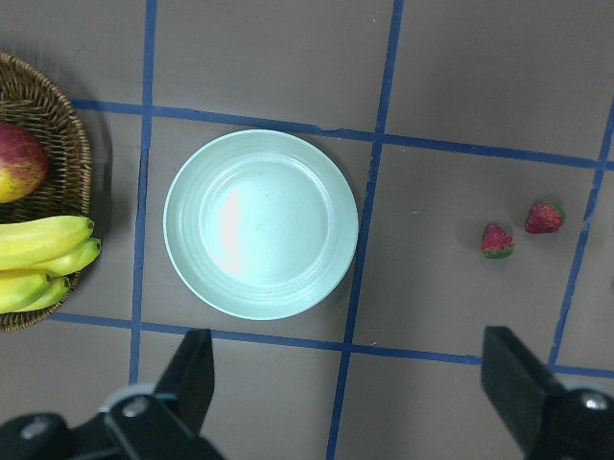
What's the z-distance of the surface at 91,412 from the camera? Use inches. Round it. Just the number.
21
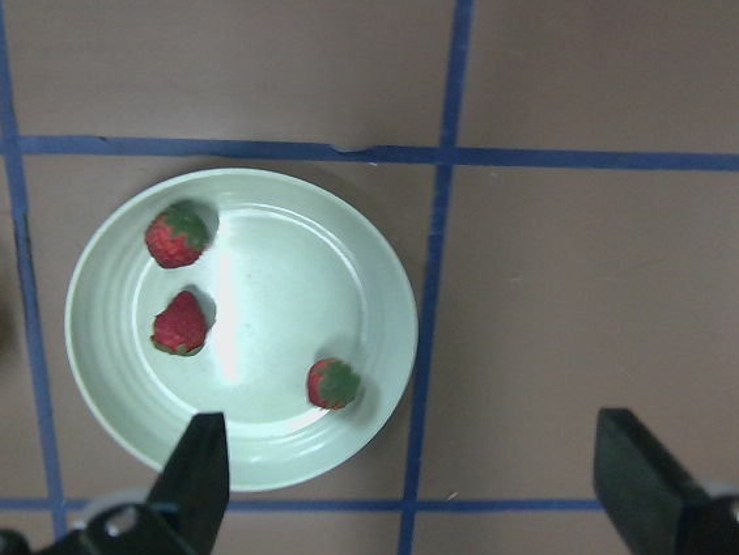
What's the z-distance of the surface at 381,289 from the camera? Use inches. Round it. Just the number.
14
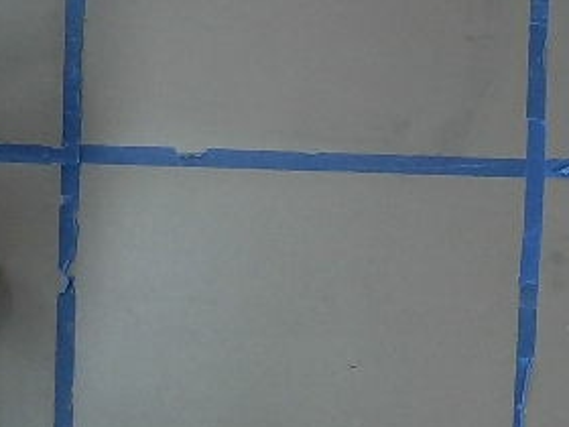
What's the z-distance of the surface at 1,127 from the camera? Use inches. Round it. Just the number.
20
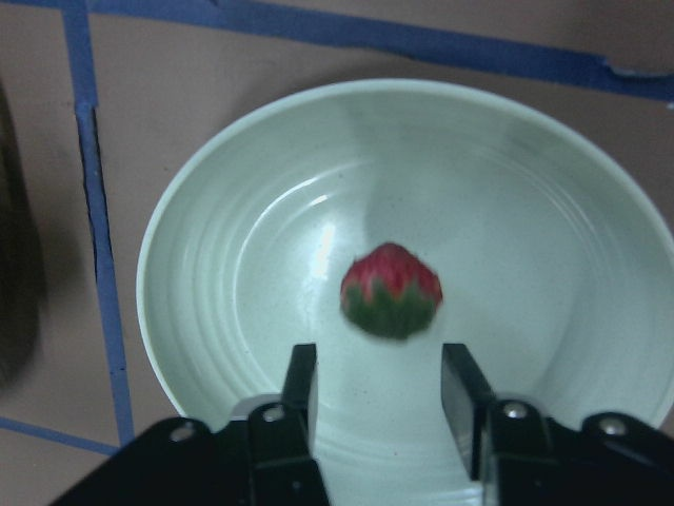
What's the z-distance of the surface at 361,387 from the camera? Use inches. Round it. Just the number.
8
